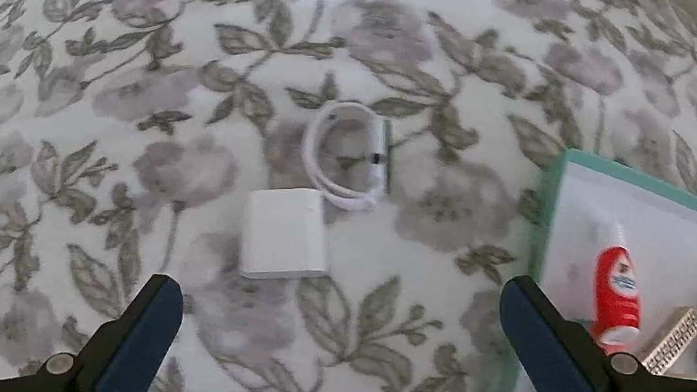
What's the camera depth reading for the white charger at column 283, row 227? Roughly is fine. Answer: 8 inches.
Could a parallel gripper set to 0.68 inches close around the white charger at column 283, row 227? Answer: No.
